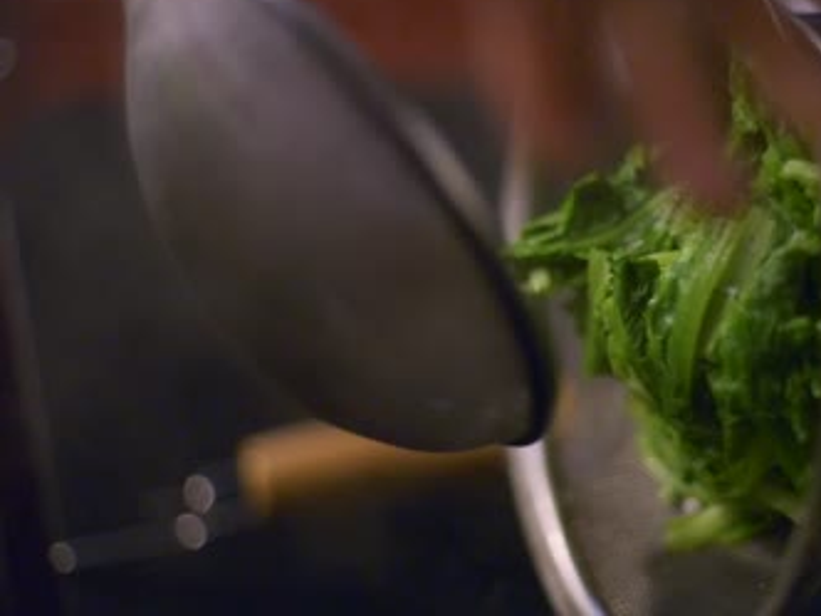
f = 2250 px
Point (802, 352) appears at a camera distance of 74.9 cm.
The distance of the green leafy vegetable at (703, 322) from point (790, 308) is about 3.9 cm.
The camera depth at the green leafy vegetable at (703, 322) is 77.7 cm.
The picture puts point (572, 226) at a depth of 86.1 cm.
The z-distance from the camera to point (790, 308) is 75.0 cm.
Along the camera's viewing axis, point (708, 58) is 67.7 cm out.
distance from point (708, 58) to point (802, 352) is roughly 12.1 cm
